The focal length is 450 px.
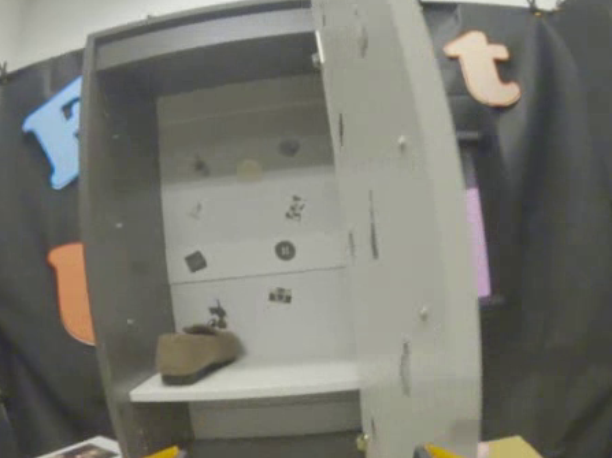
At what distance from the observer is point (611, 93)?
3.004ft

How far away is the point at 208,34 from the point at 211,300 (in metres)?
0.52

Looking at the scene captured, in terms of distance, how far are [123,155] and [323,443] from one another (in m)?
0.64

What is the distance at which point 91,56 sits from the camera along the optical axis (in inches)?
22.35

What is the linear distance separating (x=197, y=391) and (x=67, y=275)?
63.3 centimetres

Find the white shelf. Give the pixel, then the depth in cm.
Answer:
(255,382), 55.7 cm

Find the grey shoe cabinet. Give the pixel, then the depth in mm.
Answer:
[123, 237], 635 mm

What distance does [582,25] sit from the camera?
3.086 feet

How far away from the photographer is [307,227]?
0.79 metres

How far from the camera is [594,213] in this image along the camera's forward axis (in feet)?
3.23

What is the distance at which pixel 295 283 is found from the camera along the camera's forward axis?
0.78 m

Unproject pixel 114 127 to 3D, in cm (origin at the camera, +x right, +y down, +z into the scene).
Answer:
(-29.3, -19.0, 64.1)

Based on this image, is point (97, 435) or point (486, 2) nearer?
point (97, 435)

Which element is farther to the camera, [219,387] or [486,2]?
[486,2]

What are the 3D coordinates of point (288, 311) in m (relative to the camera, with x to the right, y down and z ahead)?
(-0.031, 0.165, 0.779)

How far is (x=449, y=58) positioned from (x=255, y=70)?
0.61m

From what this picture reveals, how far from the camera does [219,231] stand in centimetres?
80.4

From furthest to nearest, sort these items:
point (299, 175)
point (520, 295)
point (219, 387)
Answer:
point (520, 295) > point (299, 175) > point (219, 387)

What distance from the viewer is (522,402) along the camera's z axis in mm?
957
